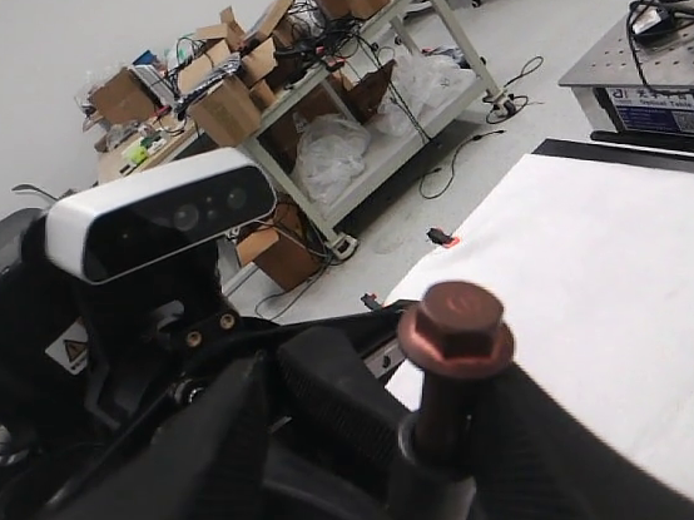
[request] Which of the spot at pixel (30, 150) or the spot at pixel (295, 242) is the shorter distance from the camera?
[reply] The spot at pixel (295, 242)
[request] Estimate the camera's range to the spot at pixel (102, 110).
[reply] 3.61 m
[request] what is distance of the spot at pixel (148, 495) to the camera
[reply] 0.08 m
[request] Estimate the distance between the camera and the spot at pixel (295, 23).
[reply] 2.57 m
